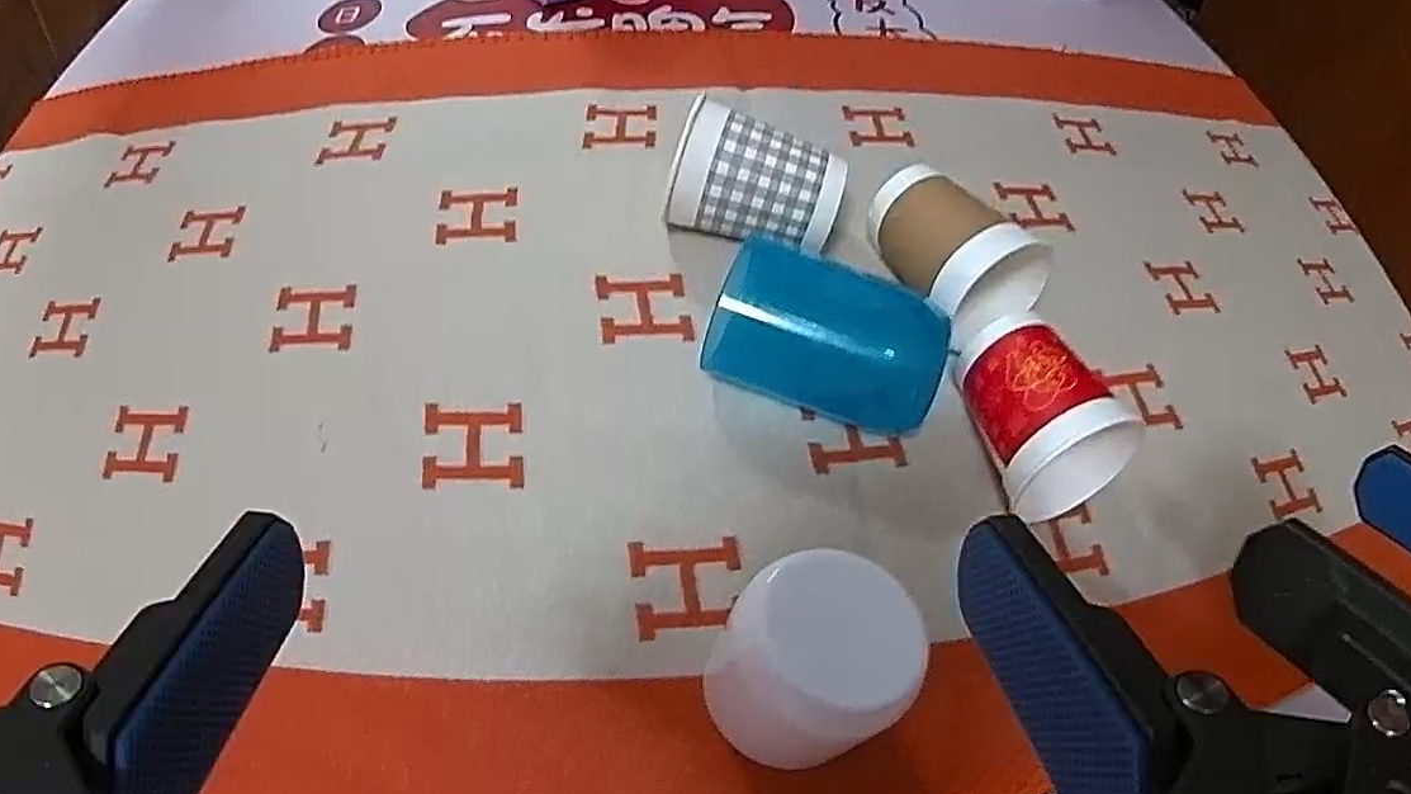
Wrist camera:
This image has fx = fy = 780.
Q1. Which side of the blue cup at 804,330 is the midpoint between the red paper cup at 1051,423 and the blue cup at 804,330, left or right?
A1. Right.

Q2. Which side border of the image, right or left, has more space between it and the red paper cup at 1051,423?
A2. Left.

